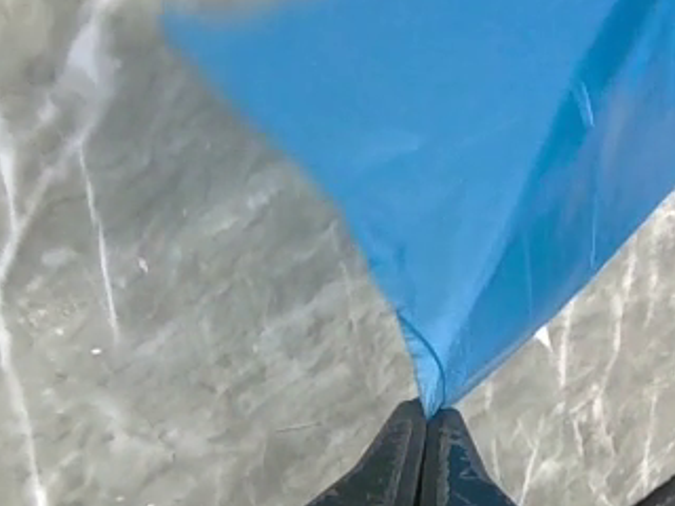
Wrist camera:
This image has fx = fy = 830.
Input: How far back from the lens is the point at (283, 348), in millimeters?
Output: I'd say 283 mm.
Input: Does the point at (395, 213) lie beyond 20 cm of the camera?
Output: Yep.
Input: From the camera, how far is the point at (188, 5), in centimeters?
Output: 25.1 cm from the camera.
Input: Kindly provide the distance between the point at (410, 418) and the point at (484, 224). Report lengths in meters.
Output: Around 0.155 m.
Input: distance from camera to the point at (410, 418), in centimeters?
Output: The point at (410, 418) sits about 13.3 cm away.
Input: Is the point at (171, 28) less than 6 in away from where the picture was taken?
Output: Nope.
